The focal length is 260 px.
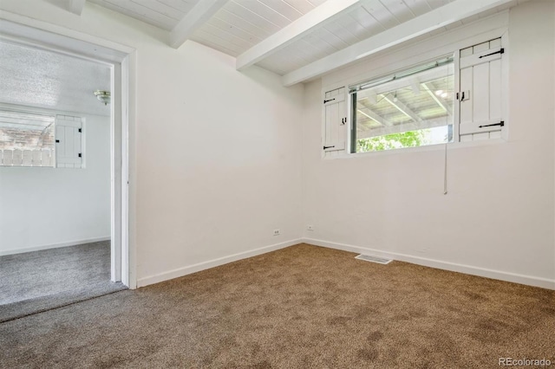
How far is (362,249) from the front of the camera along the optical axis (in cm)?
356

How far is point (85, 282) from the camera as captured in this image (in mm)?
2662

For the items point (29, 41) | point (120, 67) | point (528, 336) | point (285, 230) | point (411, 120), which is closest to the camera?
point (528, 336)

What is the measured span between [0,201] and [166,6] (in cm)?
407

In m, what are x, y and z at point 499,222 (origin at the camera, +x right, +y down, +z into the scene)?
(2.21, 0.38, 2.57)

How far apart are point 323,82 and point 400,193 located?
2042 mm

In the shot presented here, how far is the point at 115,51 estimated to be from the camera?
2398 mm

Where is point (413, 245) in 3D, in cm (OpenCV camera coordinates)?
(165, 74, 313)

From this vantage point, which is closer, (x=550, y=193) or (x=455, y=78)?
(x=550, y=193)

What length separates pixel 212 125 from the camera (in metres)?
3.08

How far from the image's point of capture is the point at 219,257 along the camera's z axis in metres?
3.14

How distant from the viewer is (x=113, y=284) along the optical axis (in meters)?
2.53

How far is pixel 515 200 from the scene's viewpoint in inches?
98.0

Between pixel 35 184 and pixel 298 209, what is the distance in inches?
170

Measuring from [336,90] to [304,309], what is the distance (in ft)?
10.2

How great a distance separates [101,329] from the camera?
68.4 inches

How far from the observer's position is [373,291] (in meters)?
2.31

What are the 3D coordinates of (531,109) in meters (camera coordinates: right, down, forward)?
(2.37, -0.70, 2.41)

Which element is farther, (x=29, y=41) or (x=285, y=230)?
(x=285, y=230)

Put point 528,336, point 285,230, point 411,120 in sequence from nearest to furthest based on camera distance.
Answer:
point 528,336 → point 411,120 → point 285,230

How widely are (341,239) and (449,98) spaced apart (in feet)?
7.36

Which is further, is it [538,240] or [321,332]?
[538,240]

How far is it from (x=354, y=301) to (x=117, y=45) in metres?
3.10
